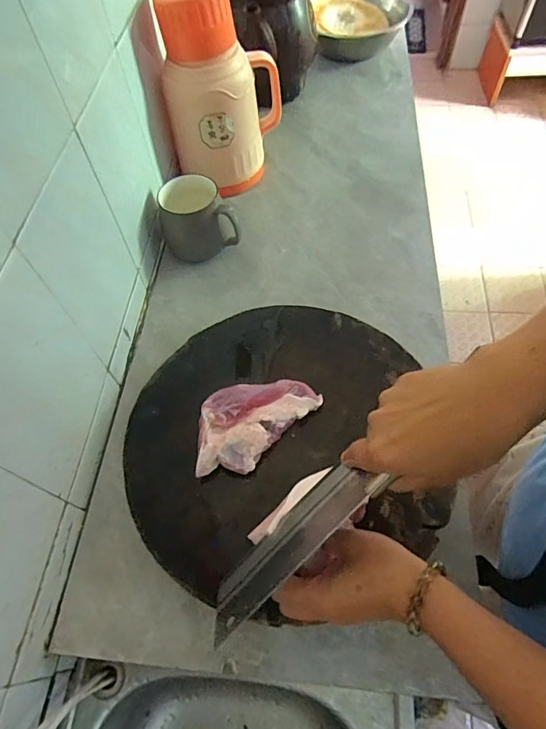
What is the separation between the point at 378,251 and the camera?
0.64 meters

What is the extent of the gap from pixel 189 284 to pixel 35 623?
0.42 m

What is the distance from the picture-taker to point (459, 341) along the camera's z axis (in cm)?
146.6

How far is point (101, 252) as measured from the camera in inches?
19.15

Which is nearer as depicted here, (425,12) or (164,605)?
(164,605)

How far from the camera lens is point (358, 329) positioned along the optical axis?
52.6 cm

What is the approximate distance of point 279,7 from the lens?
69.6cm

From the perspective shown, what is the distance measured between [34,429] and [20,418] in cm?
2.4

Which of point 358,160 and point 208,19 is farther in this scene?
point 358,160

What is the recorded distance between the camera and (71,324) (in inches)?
16.87

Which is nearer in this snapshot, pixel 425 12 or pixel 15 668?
pixel 15 668

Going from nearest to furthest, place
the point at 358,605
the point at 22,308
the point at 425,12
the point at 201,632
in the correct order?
the point at 358,605, the point at 22,308, the point at 201,632, the point at 425,12

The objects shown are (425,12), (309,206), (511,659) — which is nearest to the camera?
(511,659)

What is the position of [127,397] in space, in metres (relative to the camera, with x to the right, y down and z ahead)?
(-0.179, 0.040, 0.543)

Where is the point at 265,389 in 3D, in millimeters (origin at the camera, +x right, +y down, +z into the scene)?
(-8, 26, 462)

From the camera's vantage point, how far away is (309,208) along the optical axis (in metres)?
0.69

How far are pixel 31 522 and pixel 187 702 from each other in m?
0.34

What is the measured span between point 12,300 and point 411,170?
0.63 m

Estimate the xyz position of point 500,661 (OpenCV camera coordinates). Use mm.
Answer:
(134, 175, 262)

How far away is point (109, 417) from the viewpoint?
52.2cm

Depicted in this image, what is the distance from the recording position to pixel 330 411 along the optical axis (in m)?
0.48

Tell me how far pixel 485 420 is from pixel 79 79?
1.515ft

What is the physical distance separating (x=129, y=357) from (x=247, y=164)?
0.35 metres
